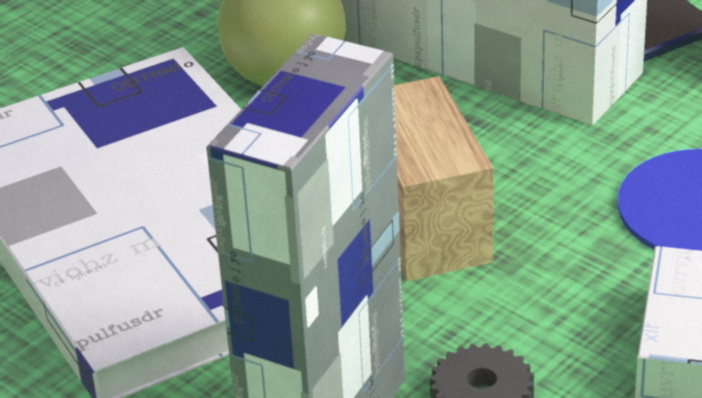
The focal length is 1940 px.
Question: I need to know which of the box at (312, 229) and the block at (440, 184) is farther from the camera.
A) the block
B) the box
Answer: A

Question: If I'm looking through this camera, how far away is point (288, 343)?
A) 31.7 inches
B) 55.7 inches
Answer: A

Question: What is the distance between the camera and point (400, 66)?
A) 72.4 inches
B) 44.5 inches
Answer: B

Question: Depth reading at point (168, 395)?
A) 36.2 inches
B) 18.1 inches
Answer: A

Question: If you stretched a string from the box at (312, 229) straight to point (257, 203), how long would it be (inches)?
Answer: 1.1 inches

Question: Checking: how far is point (238, 100) from my camera right now?
A) 12.3 inches
B) 43.7 inches
C) 23.2 inches
Answer: B

Question: Say how far the block at (440, 184) is from point (242, 69).
A) 7.6 inches
B) 3.6 inches
C) 16.1 inches
D) 1.7 inches
Answer: A

